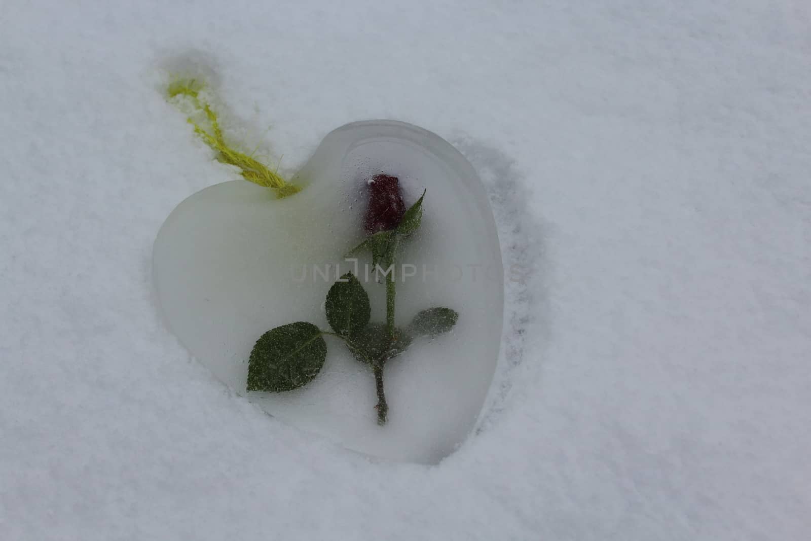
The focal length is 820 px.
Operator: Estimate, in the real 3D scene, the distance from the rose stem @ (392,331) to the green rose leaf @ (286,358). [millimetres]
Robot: Around 60 mm, point to point.
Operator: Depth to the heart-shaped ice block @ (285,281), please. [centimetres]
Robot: The depth is 46.6 cm.
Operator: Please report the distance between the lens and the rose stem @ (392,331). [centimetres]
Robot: I'd say 45.5 cm.
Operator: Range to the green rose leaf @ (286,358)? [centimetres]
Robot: Roughly 44.2 cm from the viewpoint.
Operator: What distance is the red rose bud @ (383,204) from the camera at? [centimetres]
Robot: I'd estimate 46.7 cm.
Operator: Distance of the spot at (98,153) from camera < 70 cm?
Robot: yes
